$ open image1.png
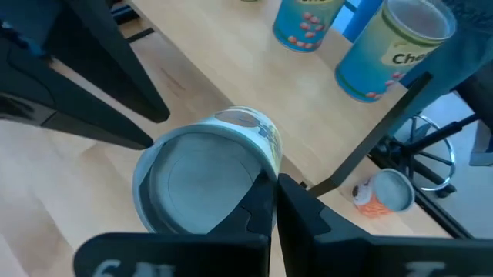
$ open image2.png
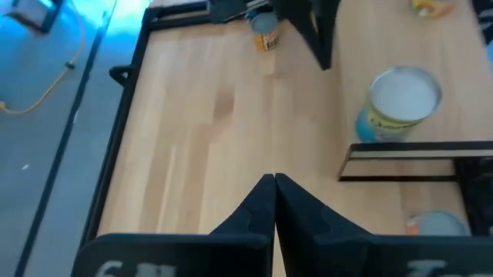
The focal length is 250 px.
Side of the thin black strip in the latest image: left.
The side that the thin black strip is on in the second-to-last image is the left.
